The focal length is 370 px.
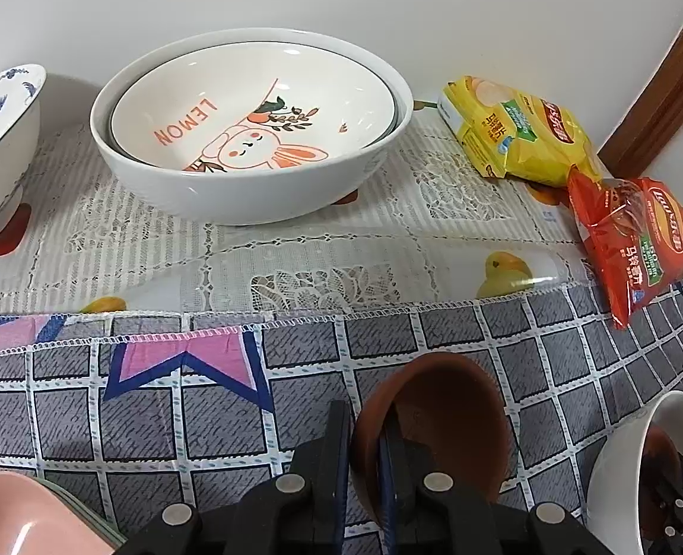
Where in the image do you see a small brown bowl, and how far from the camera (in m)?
(442, 412), 0.128 m

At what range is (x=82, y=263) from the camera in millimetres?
182

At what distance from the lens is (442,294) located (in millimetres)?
205

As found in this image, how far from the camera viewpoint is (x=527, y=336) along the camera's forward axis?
202 mm

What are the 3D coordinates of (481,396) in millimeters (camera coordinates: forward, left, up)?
(124, -52, -44)

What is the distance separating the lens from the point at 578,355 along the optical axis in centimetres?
20.3

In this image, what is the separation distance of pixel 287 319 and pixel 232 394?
46 millimetres

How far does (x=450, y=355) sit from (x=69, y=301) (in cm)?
20.0

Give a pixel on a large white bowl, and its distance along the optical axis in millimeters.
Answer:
(247,185), 151 millimeters

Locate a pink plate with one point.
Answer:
[22, 547]

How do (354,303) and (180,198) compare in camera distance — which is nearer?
(180,198)

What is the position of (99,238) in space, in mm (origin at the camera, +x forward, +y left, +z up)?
(193, 152, 29)

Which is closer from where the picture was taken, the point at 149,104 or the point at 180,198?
the point at 180,198

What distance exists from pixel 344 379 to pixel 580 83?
18.37 inches

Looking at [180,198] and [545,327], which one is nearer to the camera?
[180,198]

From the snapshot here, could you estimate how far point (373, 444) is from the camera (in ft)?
0.319

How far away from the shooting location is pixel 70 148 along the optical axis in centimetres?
23.5

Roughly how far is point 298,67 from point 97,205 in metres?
0.182

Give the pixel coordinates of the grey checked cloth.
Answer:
(128,412)

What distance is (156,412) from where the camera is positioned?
0.143 meters

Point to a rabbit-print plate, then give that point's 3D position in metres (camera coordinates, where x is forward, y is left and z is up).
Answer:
(260,108), at (0.264, 0.065, 0.135)

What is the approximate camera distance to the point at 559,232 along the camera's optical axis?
0.275 metres
